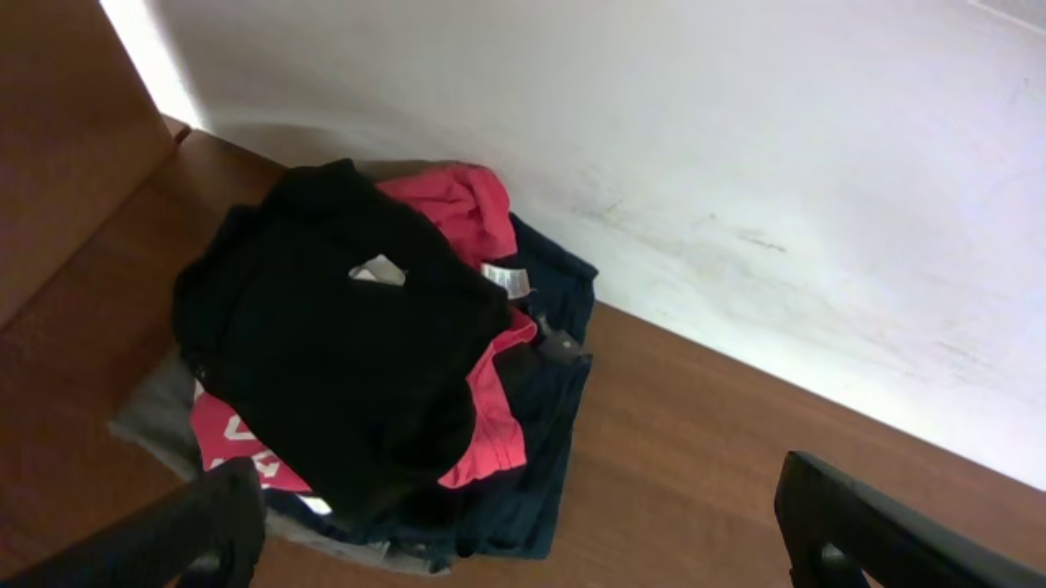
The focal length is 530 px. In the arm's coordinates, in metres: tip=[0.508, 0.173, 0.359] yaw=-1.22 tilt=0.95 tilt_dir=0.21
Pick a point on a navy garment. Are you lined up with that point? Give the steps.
Navy garment: pixel (556, 384)
Where the gripper would land if lowered vertically: (432, 546)
Gap right in the image ≈ 0.085 m
Gap up in the image ≈ 0.116 m
Image right, in the arm's axes = (cos(yaw), sin(yaw)) = (cos(-1.22), sin(-1.22)) = (0.344, -0.939)
Image up, in the arm's axes = (-sin(yaw), cos(yaw)) = (0.939, 0.344)
Move = gap right · image right + gap up · image up = 0.085 · (0.344, -0.939) + 0.116 · (0.939, 0.344) = (0.138, -0.040) m
Goal = tip + move = (0.508, 0.173) + (0.138, -0.040) = (0.646, 0.133) m
Length of the move = √(0.138² + (-0.040)²) = 0.144 m
Lined up (within 0.02 m)? 0.144 ≥ 0.02, so no
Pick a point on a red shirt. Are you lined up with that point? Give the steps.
Red shirt: pixel (450, 206)
Where the gripper would land if lowered vertically: (432, 546)
Gap right in the image ≈ -0.009 m, ignoring height (the point only appears right of the landing spot because of the viewpoint)
Gap up in the image ≈ 0.242 m
Image right, in the arm's axes = (cos(yaw), sin(yaw)) = (cos(-1.22), sin(-1.22)) = (0.344, -0.939)
Image up, in the arm's axes = (-sin(yaw), cos(yaw)) = (0.939, 0.344)
Move = gap right · image right + gap up · image up = -0.009 · (0.344, -0.939) + 0.242 · (0.939, 0.344) = (0.224, 0.092) m
Goal = tip + move = (0.508, 0.173) + (0.224, 0.092) = (0.732, 0.265) m
Length of the move = √(0.224² + 0.092²) = 0.242 m
Lined up (within 0.02 m)? 0.242 ≥ 0.02, so no
